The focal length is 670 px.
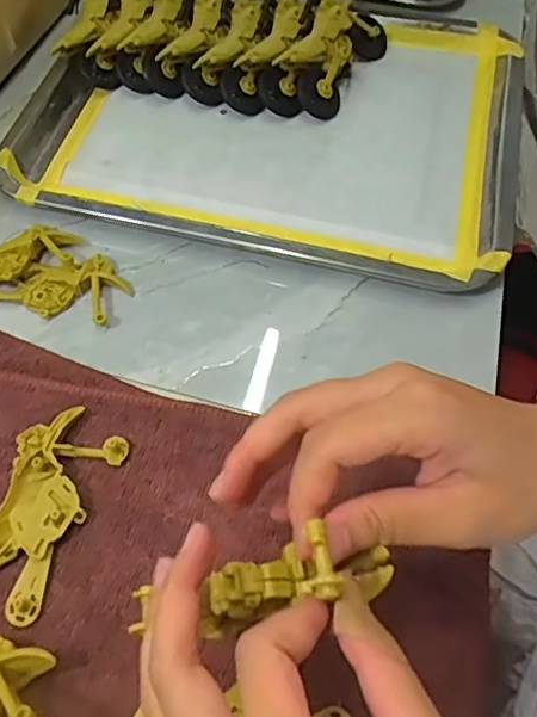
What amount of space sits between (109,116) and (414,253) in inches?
9.63

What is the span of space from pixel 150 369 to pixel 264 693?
215 mm

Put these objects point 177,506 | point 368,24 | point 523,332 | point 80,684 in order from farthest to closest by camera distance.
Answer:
point 523,332 → point 368,24 → point 177,506 → point 80,684

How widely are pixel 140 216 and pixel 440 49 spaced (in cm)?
28.3

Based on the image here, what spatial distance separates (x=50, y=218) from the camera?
1.429 ft

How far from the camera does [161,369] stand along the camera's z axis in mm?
391

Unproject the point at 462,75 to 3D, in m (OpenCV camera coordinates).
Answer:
(0.149, -0.218, 0.507)

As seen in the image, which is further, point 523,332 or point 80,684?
point 523,332

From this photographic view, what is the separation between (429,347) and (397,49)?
261mm

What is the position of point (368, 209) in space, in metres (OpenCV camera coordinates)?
(0.066, -0.100, 0.447)

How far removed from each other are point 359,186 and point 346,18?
0.455 feet

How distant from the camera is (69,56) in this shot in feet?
1.586

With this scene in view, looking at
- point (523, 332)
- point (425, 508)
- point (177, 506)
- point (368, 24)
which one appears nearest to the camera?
point (425, 508)

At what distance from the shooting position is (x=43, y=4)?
0.503 meters

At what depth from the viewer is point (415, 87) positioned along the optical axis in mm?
504

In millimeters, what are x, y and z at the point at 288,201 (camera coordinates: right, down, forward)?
(13, -107, 448)

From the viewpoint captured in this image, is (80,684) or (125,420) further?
(125,420)

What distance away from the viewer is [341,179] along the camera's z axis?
464 millimetres

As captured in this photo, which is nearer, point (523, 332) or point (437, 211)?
point (437, 211)

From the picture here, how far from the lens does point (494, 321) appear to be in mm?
418

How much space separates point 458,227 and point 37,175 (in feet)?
0.968

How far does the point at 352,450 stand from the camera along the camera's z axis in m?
0.241

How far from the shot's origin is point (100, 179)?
454 mm
